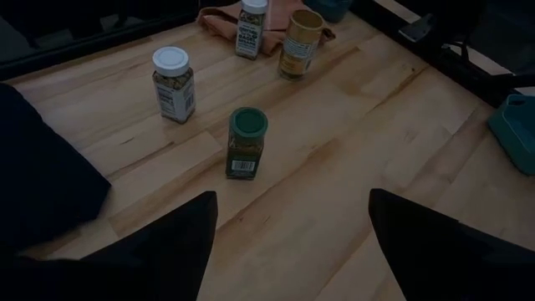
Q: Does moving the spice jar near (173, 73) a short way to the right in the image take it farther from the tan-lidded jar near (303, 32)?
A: No
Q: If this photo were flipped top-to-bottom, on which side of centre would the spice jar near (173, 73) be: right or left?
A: Left
